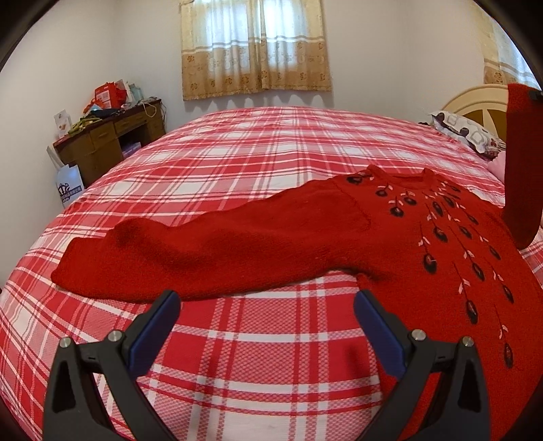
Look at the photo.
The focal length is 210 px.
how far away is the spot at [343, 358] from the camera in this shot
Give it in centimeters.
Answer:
Roughly 12.1 cm.
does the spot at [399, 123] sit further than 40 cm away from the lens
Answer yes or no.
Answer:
Yes.
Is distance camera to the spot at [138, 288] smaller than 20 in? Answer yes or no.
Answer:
Yes.
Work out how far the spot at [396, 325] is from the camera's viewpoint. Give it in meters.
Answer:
Roughly 0.071 m.
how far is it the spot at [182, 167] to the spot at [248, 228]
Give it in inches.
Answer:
Roughly 11.0 in.
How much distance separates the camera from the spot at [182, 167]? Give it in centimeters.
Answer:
Roughly 40.9 cm.
